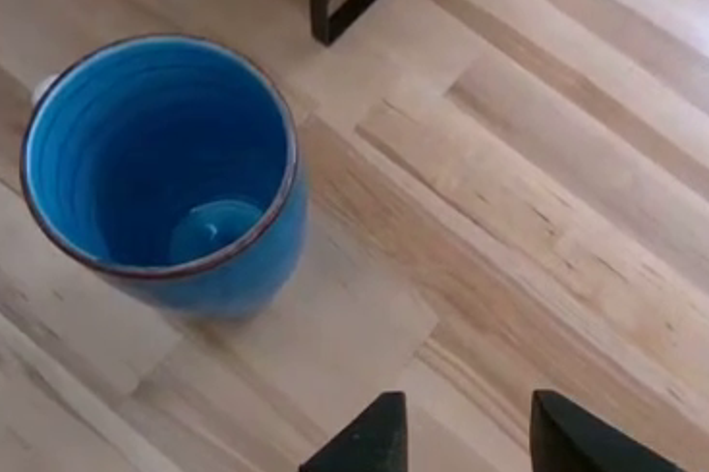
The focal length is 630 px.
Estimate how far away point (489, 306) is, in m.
0.305
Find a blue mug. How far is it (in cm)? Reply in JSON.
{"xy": [159, 167], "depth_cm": 25.9}
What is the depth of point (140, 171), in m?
0.253
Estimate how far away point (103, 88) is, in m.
0.214
